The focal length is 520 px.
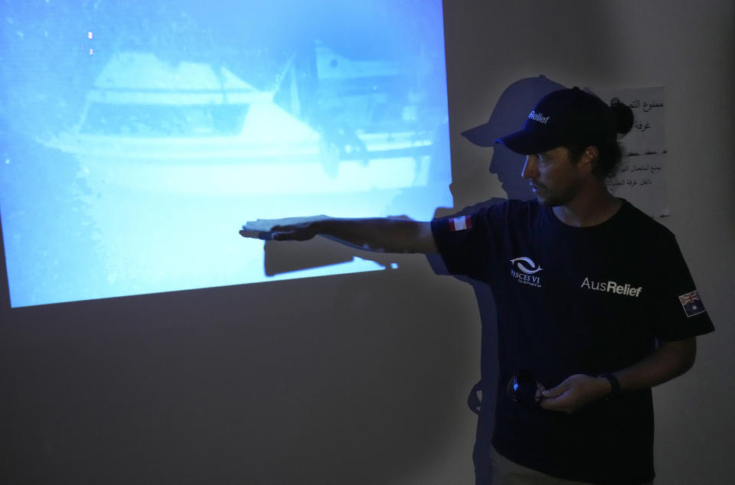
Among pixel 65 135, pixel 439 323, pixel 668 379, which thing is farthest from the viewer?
pixel 439 323

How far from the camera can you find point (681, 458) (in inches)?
73.5

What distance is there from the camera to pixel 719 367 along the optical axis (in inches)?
73.7

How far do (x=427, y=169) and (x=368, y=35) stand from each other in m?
0.45

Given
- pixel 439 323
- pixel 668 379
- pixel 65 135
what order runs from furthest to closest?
1. pixel 439 323
2. pixel 65 135
3. pixel 668 379

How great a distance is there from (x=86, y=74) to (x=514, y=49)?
1.30 m

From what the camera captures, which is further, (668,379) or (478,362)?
(478,362)

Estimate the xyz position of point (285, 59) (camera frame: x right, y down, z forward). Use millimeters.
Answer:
(-244, -548, 1546)

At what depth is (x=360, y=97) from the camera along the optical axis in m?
1.59

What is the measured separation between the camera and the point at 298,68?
155cm

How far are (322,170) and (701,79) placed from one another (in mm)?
1392

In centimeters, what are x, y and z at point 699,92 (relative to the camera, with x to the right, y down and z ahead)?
(118, -53, 183)

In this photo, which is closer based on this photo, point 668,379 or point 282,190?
point 668,379

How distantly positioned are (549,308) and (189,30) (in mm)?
1245

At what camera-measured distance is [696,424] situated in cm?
187

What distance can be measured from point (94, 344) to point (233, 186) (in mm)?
588

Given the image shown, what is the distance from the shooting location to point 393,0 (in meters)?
1.61

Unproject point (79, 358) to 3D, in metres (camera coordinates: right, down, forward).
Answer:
(-0.80, 0.32, 1.44)

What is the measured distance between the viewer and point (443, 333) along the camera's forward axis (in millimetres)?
1706

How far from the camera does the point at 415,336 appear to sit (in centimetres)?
168

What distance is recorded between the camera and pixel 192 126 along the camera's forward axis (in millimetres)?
1492

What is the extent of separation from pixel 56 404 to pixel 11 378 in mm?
135
